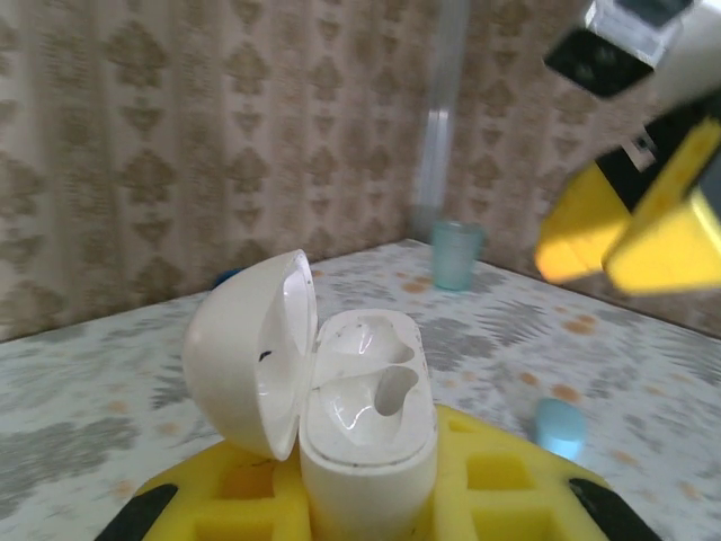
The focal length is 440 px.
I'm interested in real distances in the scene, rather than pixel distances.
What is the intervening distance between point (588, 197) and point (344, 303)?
0.427 m

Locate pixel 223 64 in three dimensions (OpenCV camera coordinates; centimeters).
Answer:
(-18.0, -26.4, 55.8)

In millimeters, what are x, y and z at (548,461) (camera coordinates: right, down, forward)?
(28, 29, 66)

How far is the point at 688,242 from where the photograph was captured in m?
0.142

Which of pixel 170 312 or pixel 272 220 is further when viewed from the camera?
pixel 272 220

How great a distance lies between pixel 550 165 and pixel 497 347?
1.313ft

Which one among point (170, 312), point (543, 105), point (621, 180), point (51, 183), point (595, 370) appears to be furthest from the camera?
point (543, 105)

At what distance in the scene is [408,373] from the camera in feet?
0.236

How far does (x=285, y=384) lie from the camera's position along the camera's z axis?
68mm

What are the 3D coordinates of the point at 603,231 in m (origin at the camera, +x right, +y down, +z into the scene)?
(0.123, -0.020, 0.224)

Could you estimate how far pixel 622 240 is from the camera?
0.524ft

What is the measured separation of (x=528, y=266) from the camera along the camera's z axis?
836 millimetres

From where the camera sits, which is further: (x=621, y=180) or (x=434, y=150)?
(x=434, y=150)

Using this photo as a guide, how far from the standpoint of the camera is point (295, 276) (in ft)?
0.270

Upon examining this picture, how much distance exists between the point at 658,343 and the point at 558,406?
0.289 metres

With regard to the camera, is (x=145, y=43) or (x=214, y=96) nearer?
(x=145, y=43)

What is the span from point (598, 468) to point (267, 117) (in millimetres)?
574

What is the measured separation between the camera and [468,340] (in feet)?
1.785

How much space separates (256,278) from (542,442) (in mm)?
367

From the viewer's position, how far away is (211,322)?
0.208 ft

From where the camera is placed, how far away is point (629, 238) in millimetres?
156

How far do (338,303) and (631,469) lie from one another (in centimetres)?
38.2

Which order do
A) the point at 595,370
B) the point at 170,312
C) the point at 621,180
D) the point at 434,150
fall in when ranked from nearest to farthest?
the point at 621,180 → the point at 595,370 → the point at 170,312 → the point at 434,150
